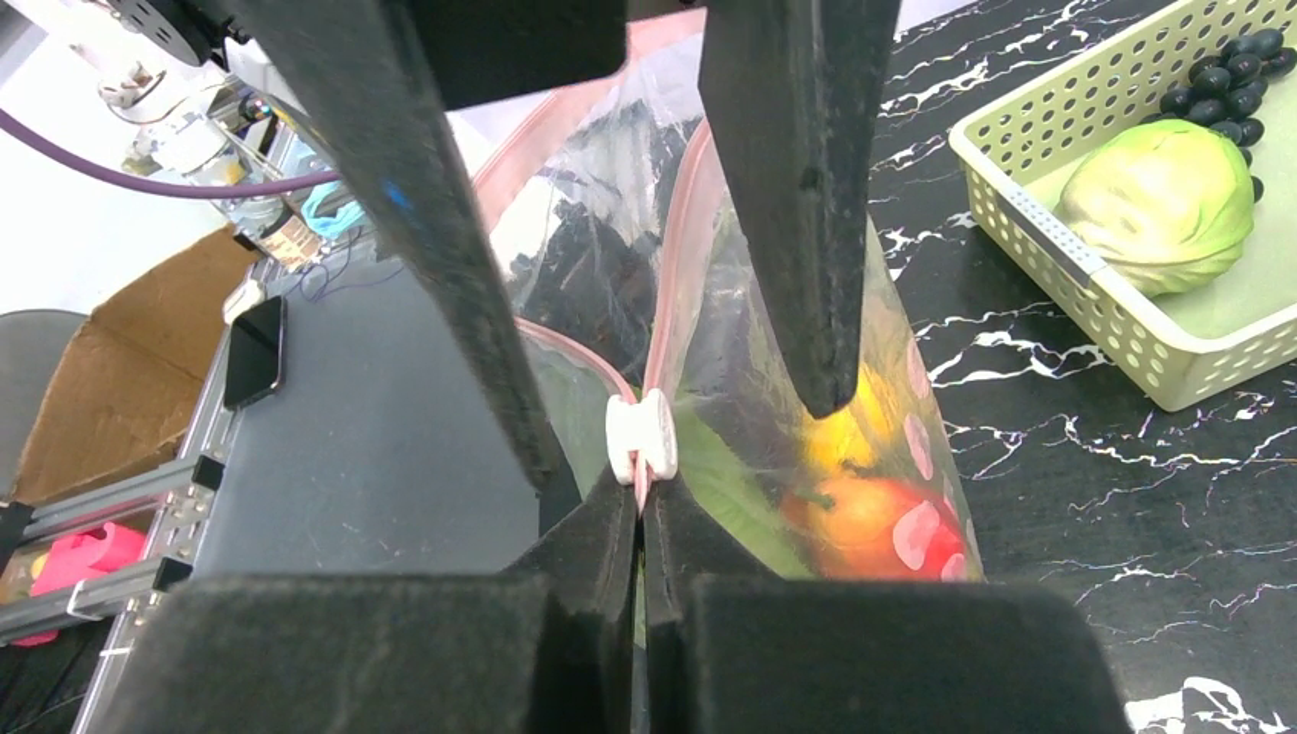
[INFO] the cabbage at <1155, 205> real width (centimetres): 9.0
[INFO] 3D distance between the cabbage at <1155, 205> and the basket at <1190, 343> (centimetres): 7.9
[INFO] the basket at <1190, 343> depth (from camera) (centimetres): 30.2
